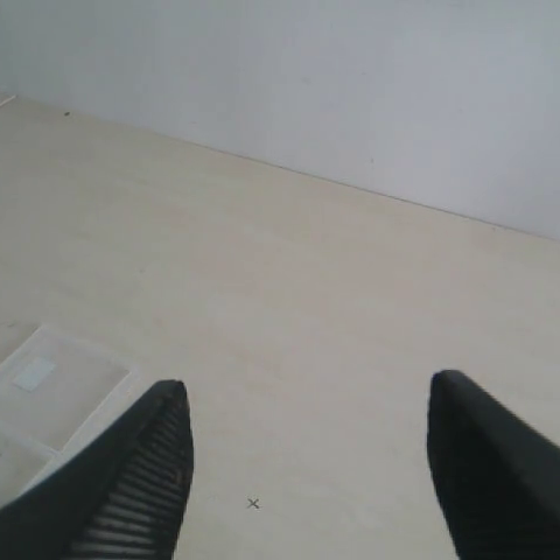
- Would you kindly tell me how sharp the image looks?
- Somewhat soft, with low contrast.
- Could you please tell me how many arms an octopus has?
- Eight arms.
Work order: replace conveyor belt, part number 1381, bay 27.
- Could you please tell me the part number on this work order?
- The part number is 1381.
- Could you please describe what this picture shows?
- A pale, light wood-coloured surface meets a plain whitish wall, with dark gripper fingers at the lower edges, a small black x-shaped mark between them and a pale, see-through boxy object at the left.
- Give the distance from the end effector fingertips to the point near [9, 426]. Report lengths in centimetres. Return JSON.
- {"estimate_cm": 44.0}
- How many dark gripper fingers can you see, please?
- There are two dark gripper fingers.
